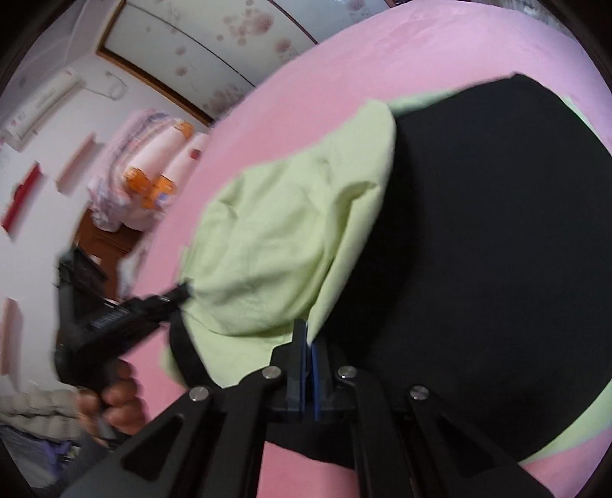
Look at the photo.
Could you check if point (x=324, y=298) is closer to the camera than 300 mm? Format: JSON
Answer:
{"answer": true}
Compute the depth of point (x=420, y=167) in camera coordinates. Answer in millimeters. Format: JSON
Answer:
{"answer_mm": 155}
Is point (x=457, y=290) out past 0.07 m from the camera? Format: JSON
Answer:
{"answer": true}
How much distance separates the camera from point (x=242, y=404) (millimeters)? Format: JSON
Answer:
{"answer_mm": 64}
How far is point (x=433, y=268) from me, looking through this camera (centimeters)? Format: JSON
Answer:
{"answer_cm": 12.6}
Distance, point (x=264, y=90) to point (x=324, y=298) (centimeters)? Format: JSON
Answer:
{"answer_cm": 116.0}
